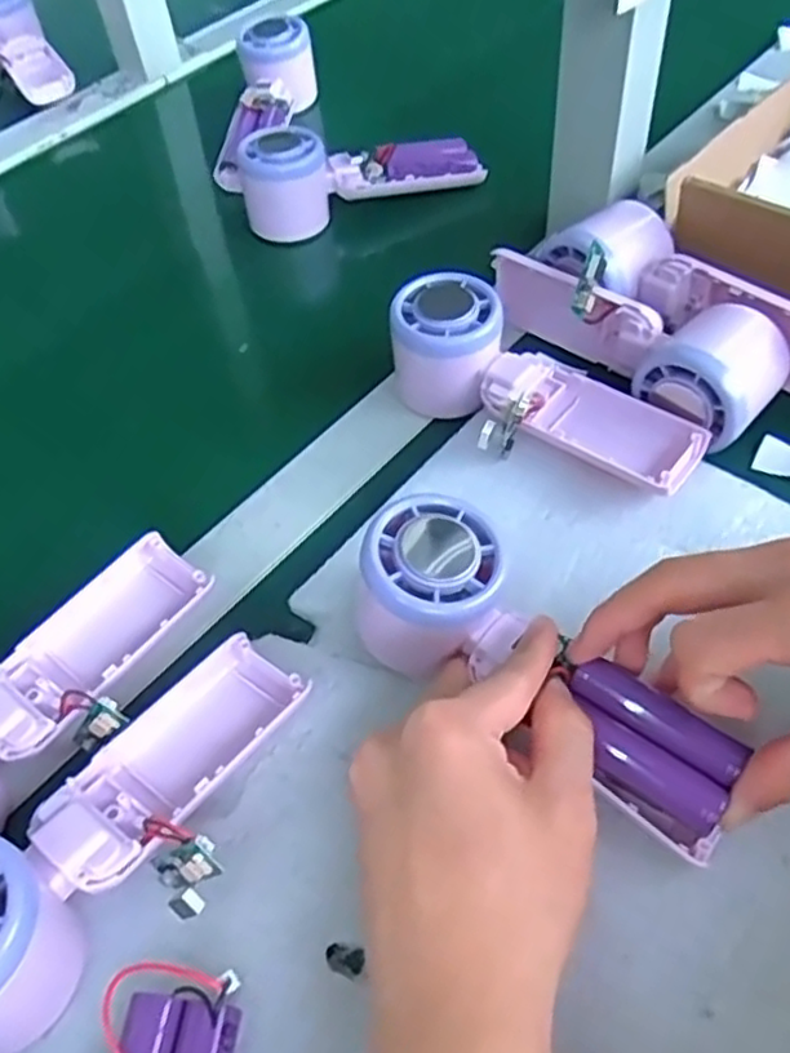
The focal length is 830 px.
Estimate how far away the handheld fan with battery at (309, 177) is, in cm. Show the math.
Edge pixels: (244, 205), (476, 154)
Actual span ≈ 16.0 cm
Span in pixels = √((476 − 244)² + (205 − 154)²) = 238 px
Depth = focal length × actual span ÷ span in pixels = 830 × 16.0 ÷ 238 = 55.8 cm
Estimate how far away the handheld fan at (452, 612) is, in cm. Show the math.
Edge pixels: (362, 539), (737, 779)
Actual span ≈ 16.9 cm
Span in pixels = √((737 − 362)² + (779 − 539)²) = 445 px
Depth = focal length × actual span ÷ span in pixels = 830 × 16.9 ÷ 445 = 31.5 cm
